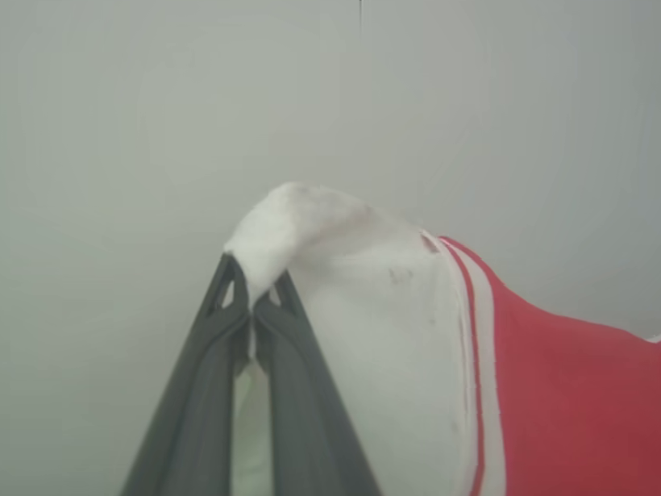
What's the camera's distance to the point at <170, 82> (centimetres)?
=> 34.6 cm
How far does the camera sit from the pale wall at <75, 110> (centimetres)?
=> 31.3 cm
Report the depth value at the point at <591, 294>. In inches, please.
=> 20.0 in
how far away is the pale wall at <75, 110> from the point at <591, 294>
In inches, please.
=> 23.2 in
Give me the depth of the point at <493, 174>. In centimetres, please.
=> 42.8 cm
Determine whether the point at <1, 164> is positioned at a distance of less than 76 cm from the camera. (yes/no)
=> yes
